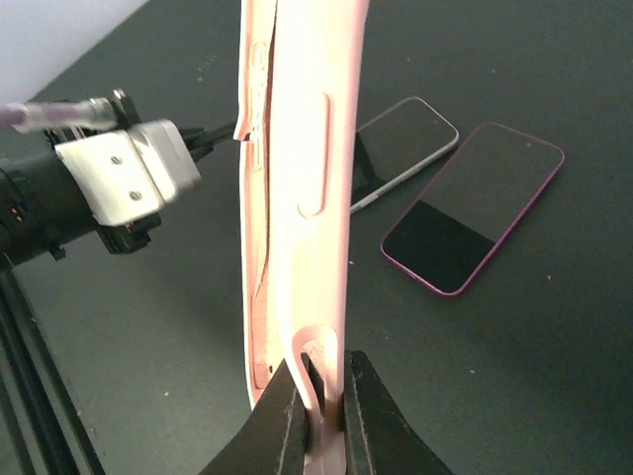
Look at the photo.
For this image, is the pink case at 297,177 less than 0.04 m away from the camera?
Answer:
no
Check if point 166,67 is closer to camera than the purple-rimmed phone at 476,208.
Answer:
no
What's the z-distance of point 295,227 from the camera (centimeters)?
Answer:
approximately 6.3 cm
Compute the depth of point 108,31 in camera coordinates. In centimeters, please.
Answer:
approximately 67.7 cm
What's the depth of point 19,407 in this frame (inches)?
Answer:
approximately 13.4 in
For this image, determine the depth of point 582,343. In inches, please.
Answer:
approximately 9.3 in
